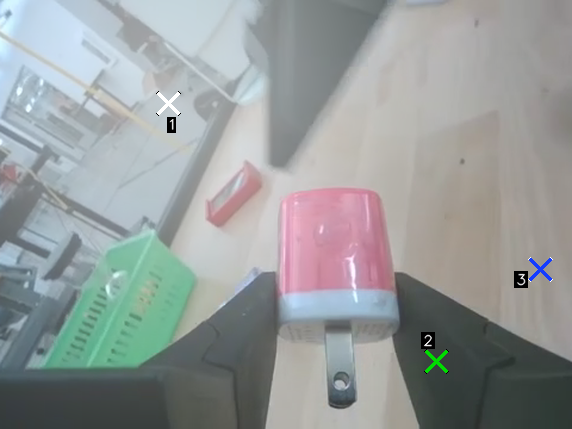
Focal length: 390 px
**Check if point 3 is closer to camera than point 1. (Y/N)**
Y

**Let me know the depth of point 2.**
around 75 mm

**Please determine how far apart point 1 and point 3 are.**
around 5499 mm

